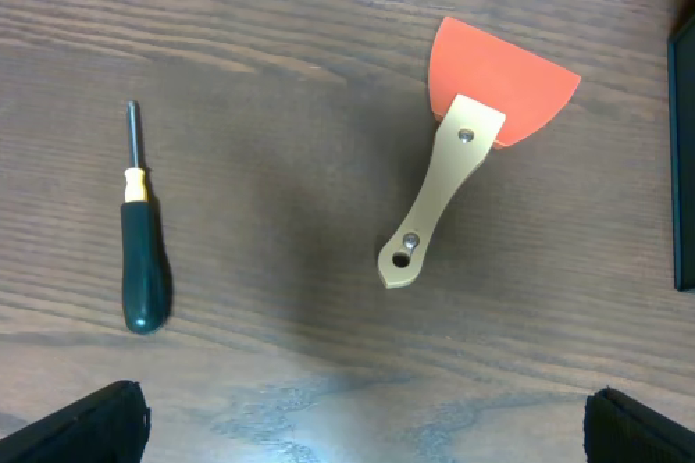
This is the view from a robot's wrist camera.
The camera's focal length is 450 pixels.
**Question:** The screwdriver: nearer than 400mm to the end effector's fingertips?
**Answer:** Yes

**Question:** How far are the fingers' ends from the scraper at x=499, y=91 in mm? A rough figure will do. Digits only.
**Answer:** 252

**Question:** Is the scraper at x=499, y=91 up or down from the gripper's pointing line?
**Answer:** up

